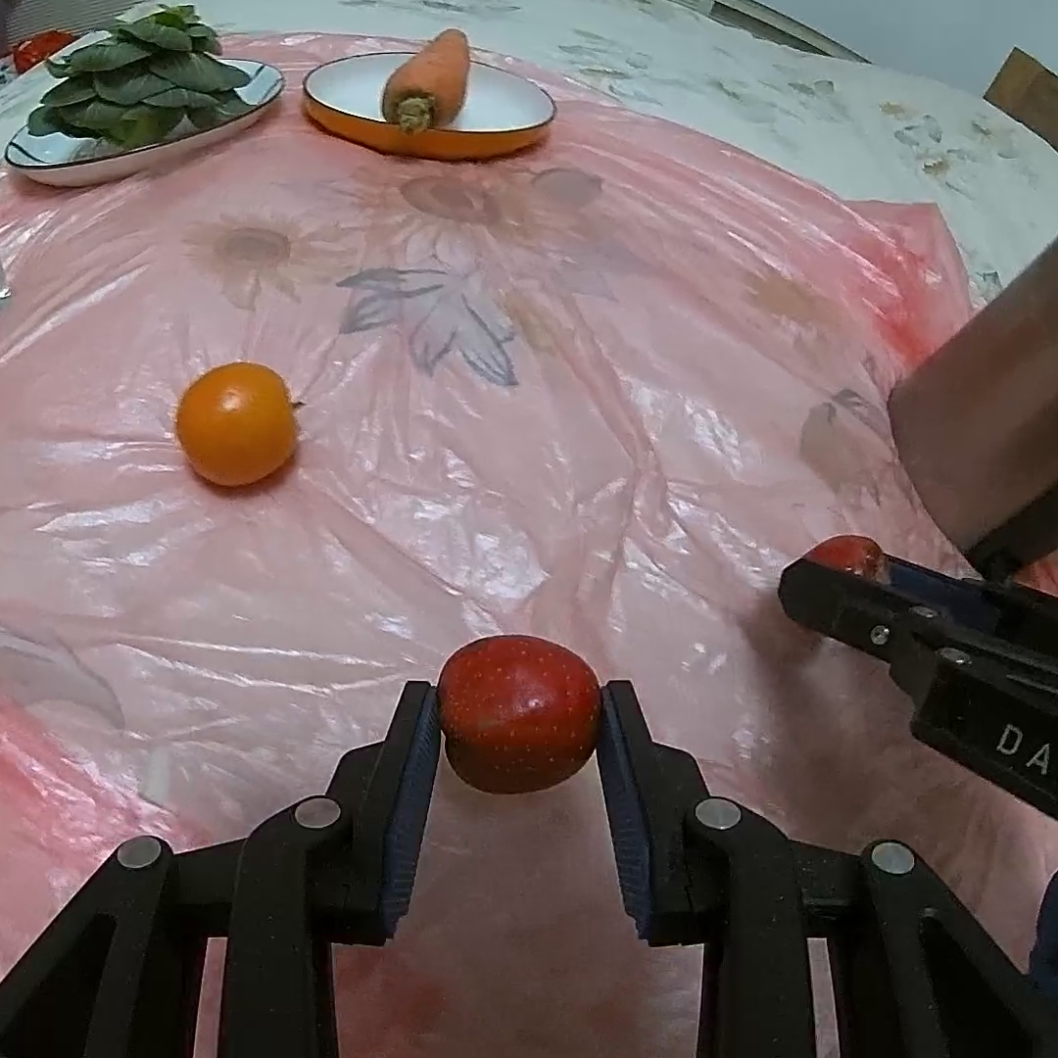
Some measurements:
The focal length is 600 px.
Query: Cropping slivers off the image's lower edge, which object is lost sooner, the carrot or the orange at pixel (234, 411)?
Result: the orange
Query: Working up from the photo's lower edge, would the orange at pixel (234, 411) be met later than the carrot?
Result: no
Query: Would sliding the carrot a little leftward in the image bring it nearer to the orange at pixel (234, 411)?
Result: yes
Query: Suppose you list the objects from nearest to farthest relative to the camera. Is the orange at pixel (234, 411) listed later than the carrot?
Result: no
Query: If we want the orange at pixel (234, 411) and the red apple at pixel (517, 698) less likely to touch, which way should the orange at pixel (234, 411) be nudged sideways in the picture, left or right?
Result: left
Query: Pulled directly away from the camera, would the carrot lead the way ahead of the orange at pixel (234, 411)?
Result: yes
